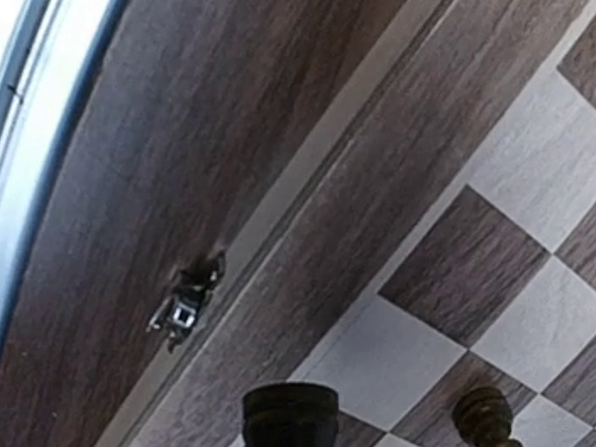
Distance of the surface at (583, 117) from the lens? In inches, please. Approximately 4.4 inches.
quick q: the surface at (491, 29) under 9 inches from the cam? Yep.
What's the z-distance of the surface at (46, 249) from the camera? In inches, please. The depth is 5.3 inches.
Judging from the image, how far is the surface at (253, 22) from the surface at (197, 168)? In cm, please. Straight line: 3.6 centimeters.
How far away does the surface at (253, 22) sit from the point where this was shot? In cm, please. The camera is 12.1 centimeters from the surface at (253, 22).
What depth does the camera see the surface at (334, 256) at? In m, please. Around 0.118 meters.
